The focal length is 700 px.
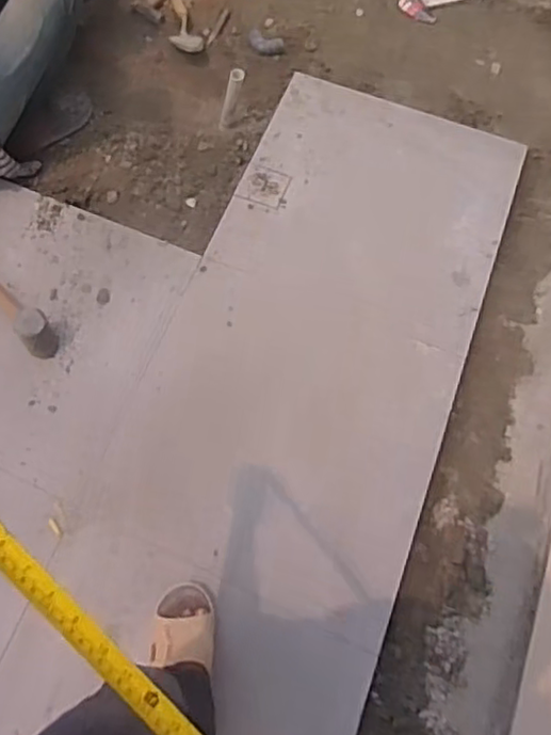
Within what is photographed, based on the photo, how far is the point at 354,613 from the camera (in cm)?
131.7

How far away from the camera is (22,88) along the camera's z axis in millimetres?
1331

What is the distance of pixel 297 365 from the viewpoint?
143.8 cm

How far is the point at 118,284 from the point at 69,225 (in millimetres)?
191

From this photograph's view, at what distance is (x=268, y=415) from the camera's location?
140.5 centimetres

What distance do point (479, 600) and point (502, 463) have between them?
10.33 inches

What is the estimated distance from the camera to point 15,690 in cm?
121.8

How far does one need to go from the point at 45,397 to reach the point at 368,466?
2.108ft

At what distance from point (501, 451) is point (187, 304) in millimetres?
699

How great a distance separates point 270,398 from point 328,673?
0.478 m

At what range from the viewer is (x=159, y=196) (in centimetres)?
156.4

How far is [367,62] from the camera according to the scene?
1.804 meters

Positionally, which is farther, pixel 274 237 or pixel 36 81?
pixel 274 237

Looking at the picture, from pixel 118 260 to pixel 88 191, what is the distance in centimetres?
19.6

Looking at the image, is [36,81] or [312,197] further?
[312,197]

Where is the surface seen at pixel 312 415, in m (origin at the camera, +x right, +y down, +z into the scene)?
(0.060, 0.080, 1.405)

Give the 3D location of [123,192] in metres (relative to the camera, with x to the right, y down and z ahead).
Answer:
(-0.362, -0.417, 1.553)

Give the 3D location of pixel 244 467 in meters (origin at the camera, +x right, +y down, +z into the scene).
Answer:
(-0.071, 0.178, 1.371)

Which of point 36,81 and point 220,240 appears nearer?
point 36,81

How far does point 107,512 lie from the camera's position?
1327 mm

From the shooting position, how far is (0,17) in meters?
1.245
